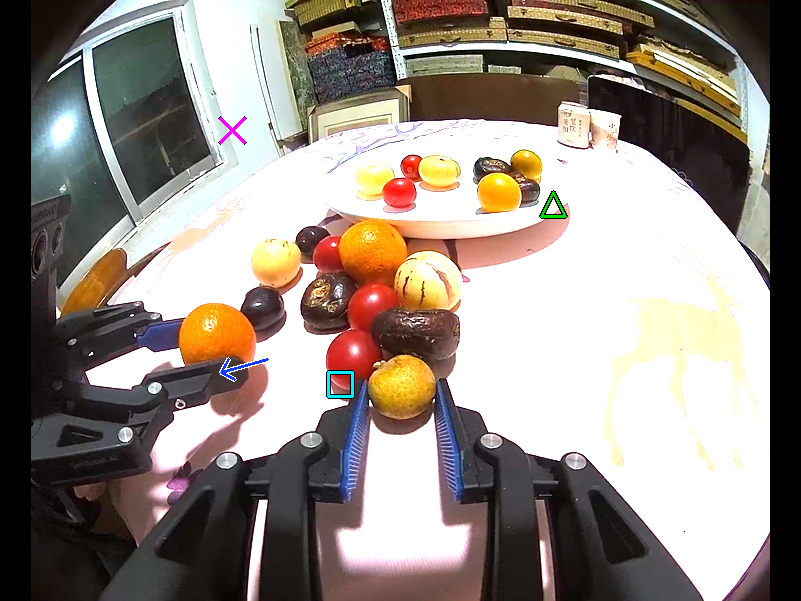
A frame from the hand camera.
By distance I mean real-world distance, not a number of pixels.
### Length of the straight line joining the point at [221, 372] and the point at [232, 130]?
1.560 metres.

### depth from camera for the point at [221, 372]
0.112 metres.

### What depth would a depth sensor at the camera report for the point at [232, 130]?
1.033 metres.

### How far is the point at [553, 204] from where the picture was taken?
0.177 metres.

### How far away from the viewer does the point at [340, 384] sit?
0.132 metres.

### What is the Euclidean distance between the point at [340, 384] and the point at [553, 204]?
0.187 metres.

